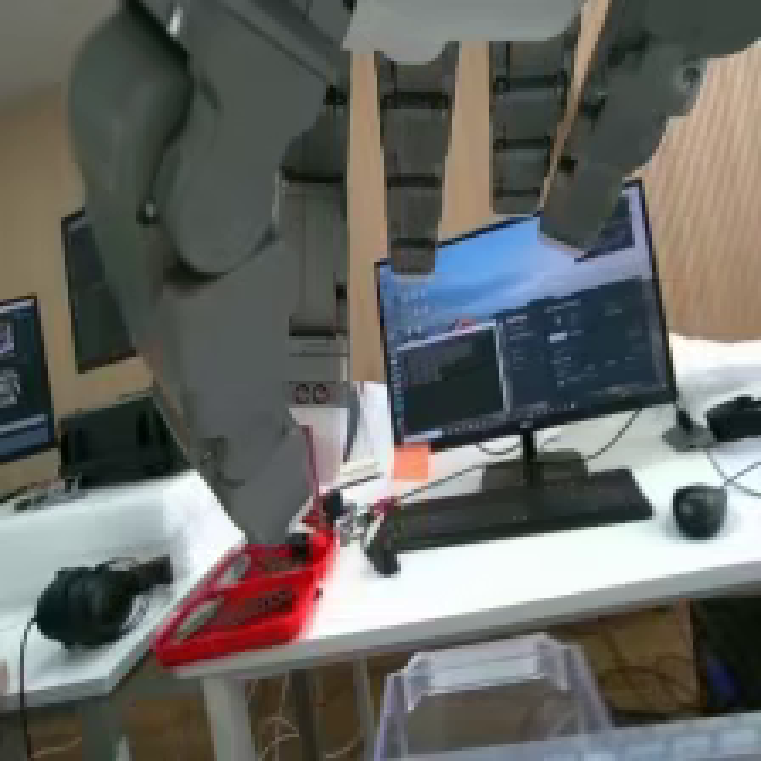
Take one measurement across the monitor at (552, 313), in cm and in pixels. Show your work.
Actual size ≈ 53.6 cm
Edges: (384, 351), (656, 291)
Size in pixels = √((656 - 384)² + (351 - 291)²) = 279 px
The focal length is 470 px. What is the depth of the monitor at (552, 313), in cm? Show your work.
Depth = focal length · actual size / size in pixels = 470 · 53.6 / 279 = 90.3 cm
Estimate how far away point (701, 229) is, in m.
2.28
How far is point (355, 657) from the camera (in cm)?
60.7
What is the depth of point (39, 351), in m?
1.42
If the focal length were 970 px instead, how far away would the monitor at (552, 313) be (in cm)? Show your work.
Depth = focal length · actual size / size in pixels = 970 · 53.6 / 279 = 186.4 cm
